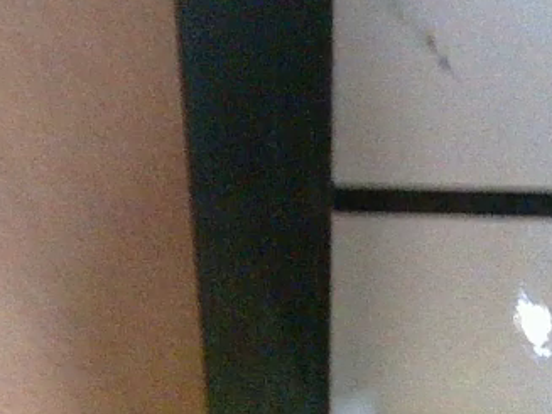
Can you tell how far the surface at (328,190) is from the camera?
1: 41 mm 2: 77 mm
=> 2
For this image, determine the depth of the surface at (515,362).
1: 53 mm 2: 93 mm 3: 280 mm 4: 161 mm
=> 2
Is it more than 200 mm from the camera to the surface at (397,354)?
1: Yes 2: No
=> 2
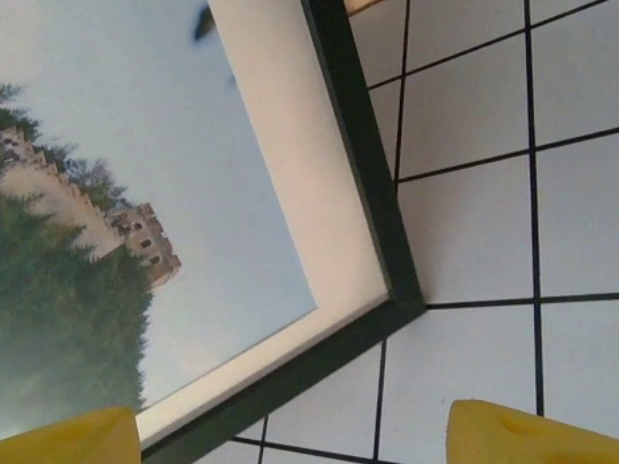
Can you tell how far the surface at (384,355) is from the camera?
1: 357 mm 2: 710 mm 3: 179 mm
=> 1
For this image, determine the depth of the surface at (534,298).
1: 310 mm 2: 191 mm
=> 1
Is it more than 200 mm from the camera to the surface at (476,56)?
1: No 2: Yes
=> 2
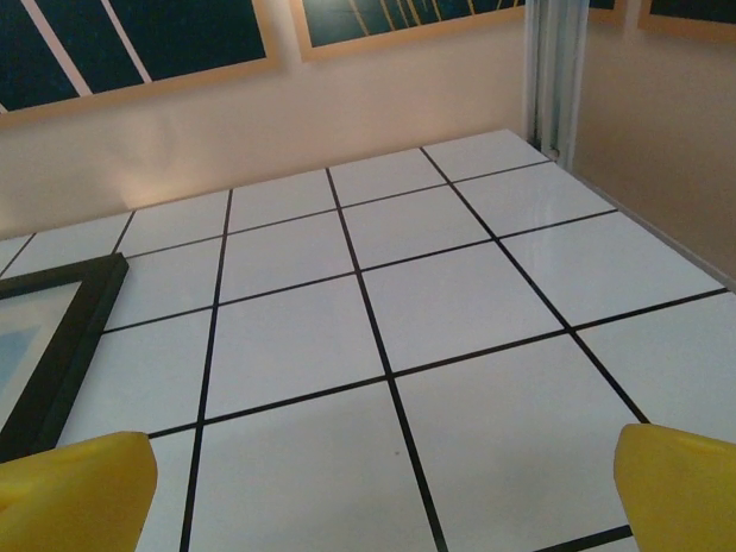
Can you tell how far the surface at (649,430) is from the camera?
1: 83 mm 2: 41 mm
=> 1
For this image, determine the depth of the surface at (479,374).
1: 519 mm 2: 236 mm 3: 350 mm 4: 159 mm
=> 2
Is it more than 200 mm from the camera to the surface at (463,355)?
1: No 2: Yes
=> 2
